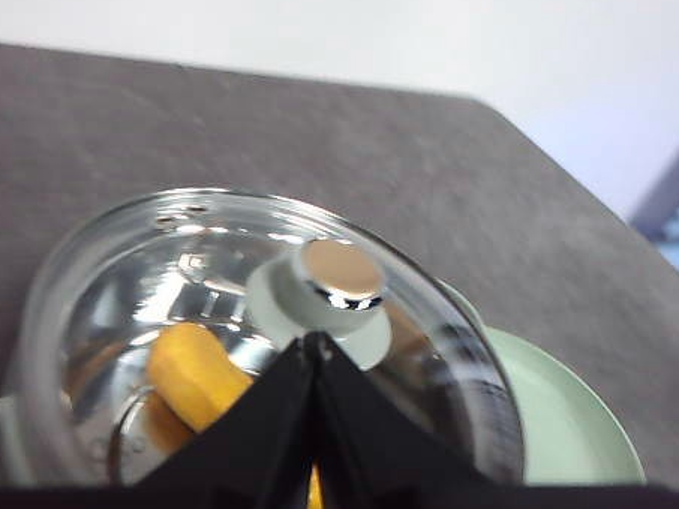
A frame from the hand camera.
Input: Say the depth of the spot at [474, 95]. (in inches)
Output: 45.7 inches.
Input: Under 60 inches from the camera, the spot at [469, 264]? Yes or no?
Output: Yes.
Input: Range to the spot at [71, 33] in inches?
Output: 29.1 inches.
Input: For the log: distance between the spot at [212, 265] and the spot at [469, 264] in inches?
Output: 15.7 inches.
